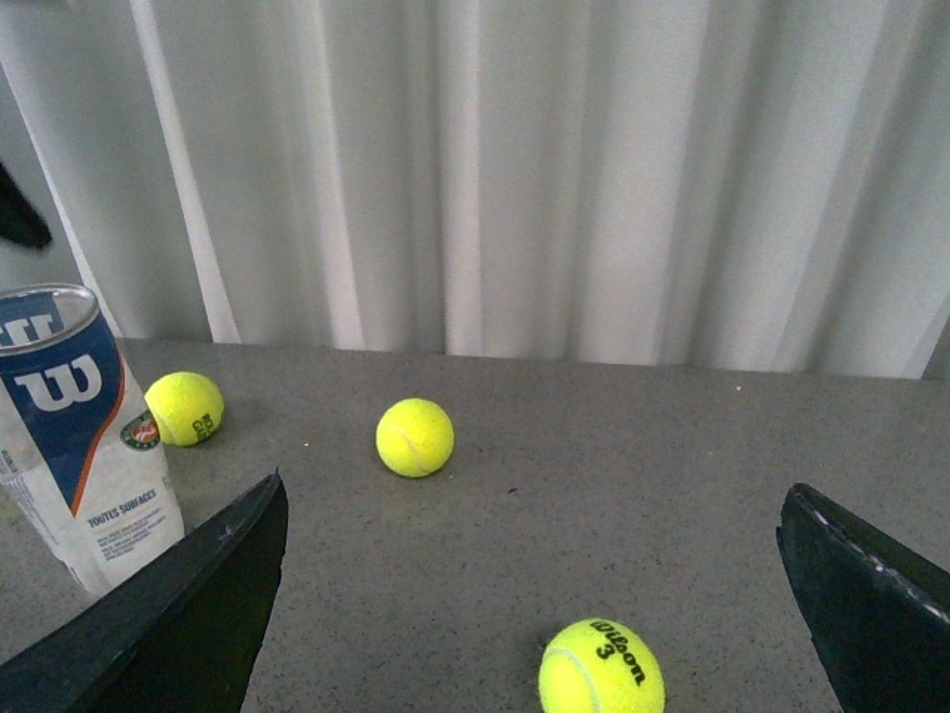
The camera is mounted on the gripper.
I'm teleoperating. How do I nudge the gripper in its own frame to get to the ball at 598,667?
right 5.6 cm, down 21.9 cm, forward 10.9 cm
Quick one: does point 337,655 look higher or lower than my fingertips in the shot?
lower
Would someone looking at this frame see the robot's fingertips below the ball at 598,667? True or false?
false
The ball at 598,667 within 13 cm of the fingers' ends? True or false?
false
